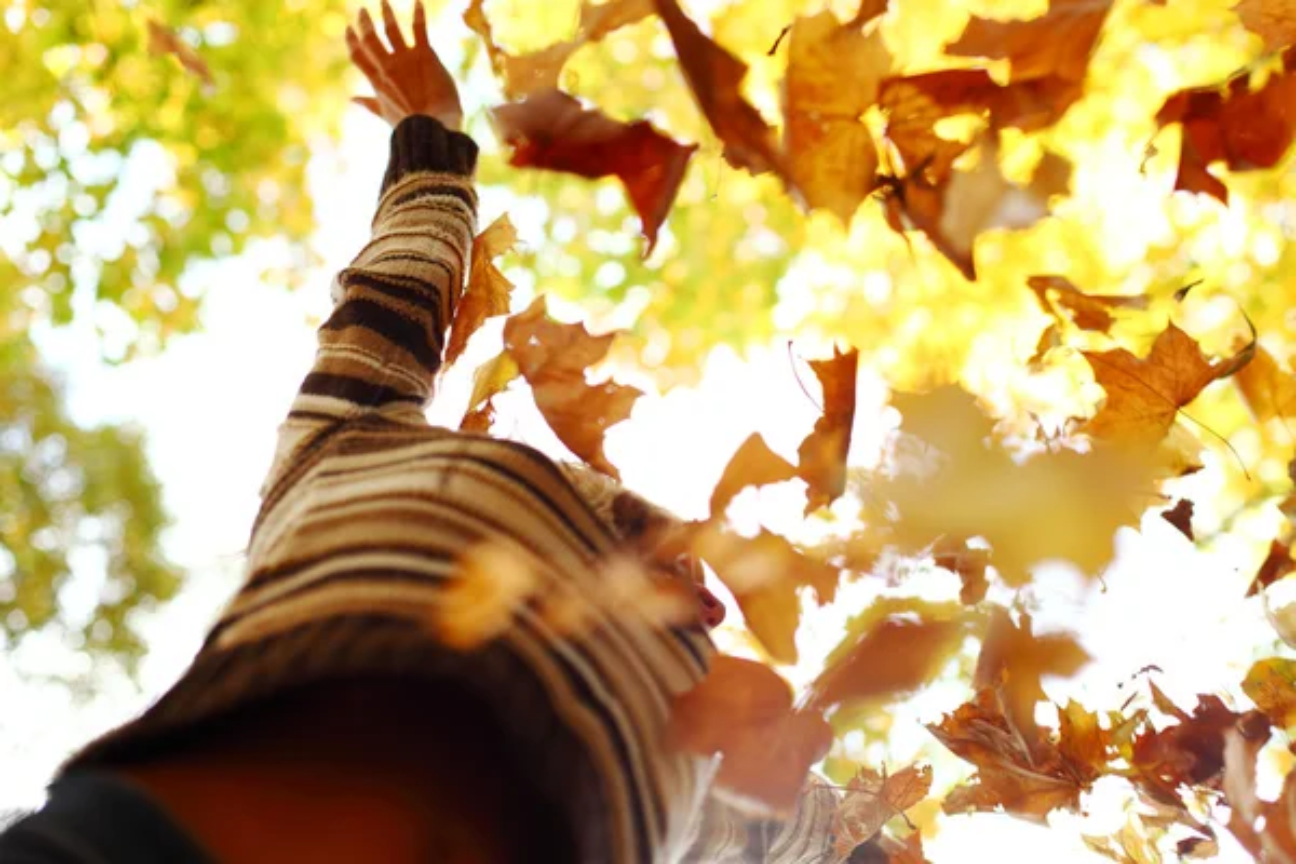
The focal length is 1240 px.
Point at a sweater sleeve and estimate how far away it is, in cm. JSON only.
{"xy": [392, 290], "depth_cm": 98.3}
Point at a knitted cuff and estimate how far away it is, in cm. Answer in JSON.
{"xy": [428, 150], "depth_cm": 117.4}
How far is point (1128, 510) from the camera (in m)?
1.10
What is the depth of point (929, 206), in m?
1.13
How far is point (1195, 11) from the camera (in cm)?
153.9
